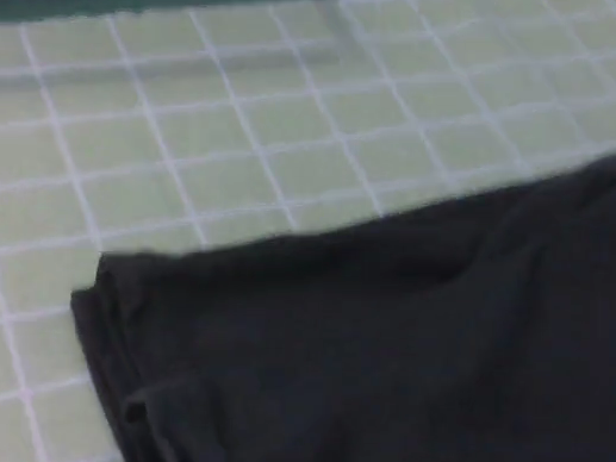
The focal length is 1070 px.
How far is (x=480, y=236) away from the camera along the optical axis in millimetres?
530

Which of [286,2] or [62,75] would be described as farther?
[286,2]

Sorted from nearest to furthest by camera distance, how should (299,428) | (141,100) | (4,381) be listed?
(299,428) → (4,381) → (141,100)

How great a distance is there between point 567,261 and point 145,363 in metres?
0.200

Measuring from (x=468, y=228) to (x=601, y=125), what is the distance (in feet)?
0.515

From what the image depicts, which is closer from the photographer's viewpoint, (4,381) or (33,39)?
(4,381)

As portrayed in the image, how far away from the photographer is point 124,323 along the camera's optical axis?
467mm

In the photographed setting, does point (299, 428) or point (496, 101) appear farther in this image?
point (496, 101)

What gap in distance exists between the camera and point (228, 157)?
571 mm

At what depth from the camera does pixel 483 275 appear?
497 millimetres

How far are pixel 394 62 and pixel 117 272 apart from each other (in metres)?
0.255

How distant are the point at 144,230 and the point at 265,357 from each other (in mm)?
99

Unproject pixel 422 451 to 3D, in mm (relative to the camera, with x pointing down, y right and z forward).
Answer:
(81, 42, 387)

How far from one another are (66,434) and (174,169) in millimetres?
167

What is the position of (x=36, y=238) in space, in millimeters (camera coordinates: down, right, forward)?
(4, -125, 512)

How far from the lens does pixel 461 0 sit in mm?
706

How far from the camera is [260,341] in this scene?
47.7cm

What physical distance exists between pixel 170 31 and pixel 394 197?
168mm

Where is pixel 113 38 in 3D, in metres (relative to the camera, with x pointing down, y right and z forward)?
(-0.106, -0.107, 0.622)

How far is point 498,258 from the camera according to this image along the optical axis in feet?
1.676

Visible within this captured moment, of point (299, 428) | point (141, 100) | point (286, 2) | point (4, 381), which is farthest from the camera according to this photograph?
point (286, 2)

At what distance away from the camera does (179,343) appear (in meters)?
0.470

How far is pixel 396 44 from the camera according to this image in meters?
0.664
